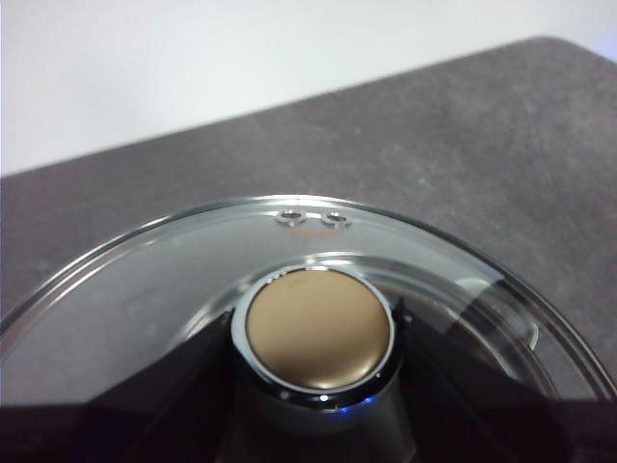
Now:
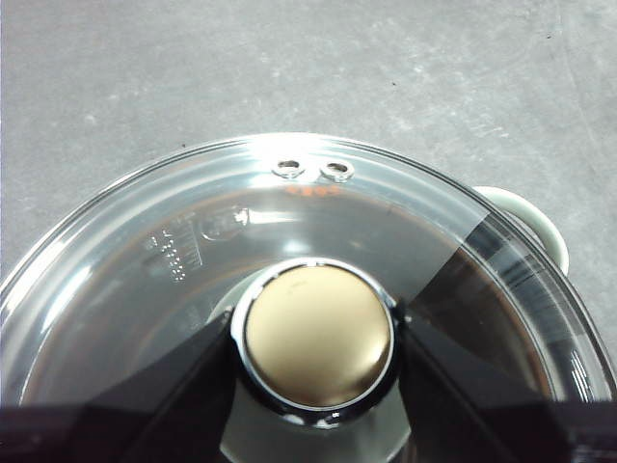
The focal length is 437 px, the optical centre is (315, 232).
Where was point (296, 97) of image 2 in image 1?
hidden
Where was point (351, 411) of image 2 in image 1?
moved
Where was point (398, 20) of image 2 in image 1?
[402, 145]
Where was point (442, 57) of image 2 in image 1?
[440, 170]
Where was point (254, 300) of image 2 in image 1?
moved
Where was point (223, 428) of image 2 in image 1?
on the gripper
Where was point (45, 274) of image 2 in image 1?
hidden
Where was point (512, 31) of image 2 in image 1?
[495, 145]
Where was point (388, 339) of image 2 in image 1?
moved
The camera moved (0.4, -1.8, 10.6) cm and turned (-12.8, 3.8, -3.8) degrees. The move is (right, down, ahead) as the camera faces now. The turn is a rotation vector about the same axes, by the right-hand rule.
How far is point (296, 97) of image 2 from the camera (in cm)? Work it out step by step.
Same point in image 1: hidden, so can't triangulate
Estimated depth ≈ 43.9 cm
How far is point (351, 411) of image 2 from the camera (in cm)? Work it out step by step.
Same point in image 1: it moved, so can't triangulate
Estimated depth ≈ 9.9 cm
